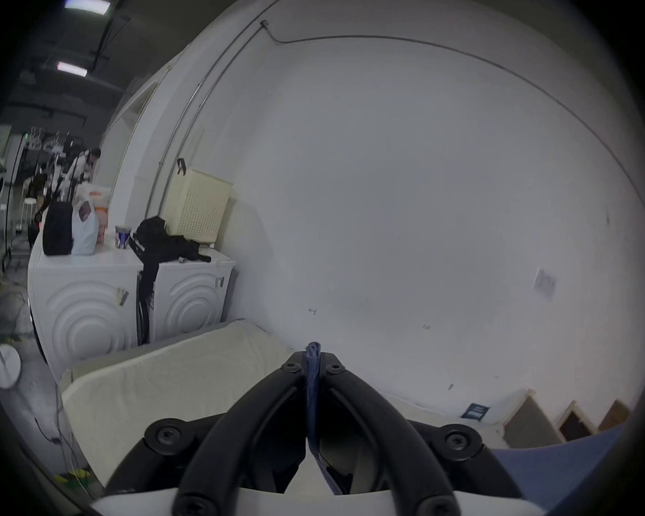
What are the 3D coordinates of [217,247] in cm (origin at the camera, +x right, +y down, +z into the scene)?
(-84.7, -8.7, 150.2)

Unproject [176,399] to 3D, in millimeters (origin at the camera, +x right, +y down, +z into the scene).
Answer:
(-521, 506, 483)

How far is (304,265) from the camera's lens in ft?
4.06

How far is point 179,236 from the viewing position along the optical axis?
3.364 feet

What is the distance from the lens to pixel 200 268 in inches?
39.68

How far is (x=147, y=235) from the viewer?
2.814 ft

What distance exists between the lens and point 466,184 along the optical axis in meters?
0.92

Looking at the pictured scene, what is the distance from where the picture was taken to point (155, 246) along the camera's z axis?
84.2 cm

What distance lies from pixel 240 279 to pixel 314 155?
3.317 ft

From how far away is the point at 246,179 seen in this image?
142.2 centimetres

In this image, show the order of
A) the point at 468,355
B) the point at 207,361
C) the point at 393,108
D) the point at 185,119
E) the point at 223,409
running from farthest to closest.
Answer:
the point at 185,119 → the point at 393,108 → the point at 468,355 → the point at 207,361 → the point at 223,409

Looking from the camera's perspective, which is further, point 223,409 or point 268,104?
point 268,104

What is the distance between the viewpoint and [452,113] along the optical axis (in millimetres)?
917

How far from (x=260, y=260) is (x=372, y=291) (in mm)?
767

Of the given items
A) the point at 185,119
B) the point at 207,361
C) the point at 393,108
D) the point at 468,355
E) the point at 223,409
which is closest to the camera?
the point at 223,409

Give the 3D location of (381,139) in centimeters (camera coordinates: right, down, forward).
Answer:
(36.0, -72.4, 107.9)

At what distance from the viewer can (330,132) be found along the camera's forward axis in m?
1.19

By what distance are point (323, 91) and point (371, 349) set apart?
181.8 cm

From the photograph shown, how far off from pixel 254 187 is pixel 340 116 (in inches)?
31.33

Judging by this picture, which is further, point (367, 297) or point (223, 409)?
point (367, 297)

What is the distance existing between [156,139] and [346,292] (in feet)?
5.97

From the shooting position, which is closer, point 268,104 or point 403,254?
point 403,254

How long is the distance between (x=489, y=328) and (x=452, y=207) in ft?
2.34
